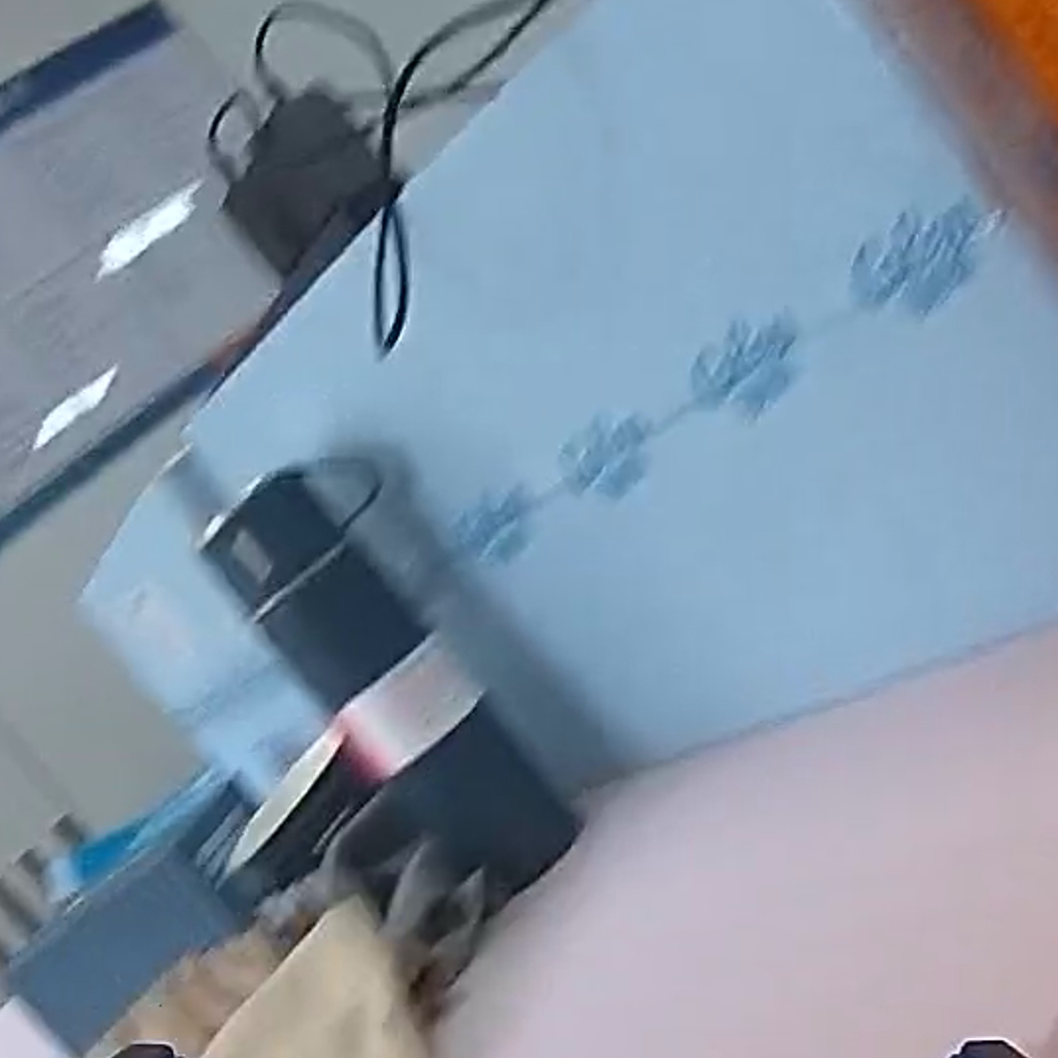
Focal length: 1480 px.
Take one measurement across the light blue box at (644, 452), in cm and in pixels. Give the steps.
True span ≈ 27.7 cm
Endpoints: (417, 178), (847, 697)
Span in the image = sqrt((847 - 417)^2 + (697 - 178)^2) = 674 px
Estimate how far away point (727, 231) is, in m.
0.499
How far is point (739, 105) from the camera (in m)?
0.464
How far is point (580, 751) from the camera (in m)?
0.744
